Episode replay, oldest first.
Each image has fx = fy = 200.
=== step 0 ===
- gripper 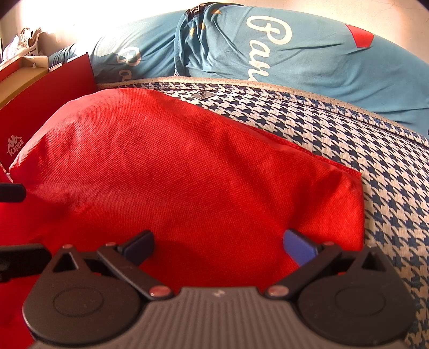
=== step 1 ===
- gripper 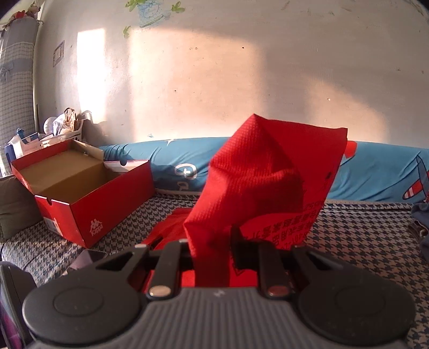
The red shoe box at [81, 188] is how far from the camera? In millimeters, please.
about 576 mm

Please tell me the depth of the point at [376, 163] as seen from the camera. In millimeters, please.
about 434 mm

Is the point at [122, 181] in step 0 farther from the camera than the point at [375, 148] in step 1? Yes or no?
no

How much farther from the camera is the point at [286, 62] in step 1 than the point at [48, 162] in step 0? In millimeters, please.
327 mm

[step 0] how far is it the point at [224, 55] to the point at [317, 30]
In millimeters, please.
about 179 mm

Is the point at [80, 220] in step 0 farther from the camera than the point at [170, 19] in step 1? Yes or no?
no

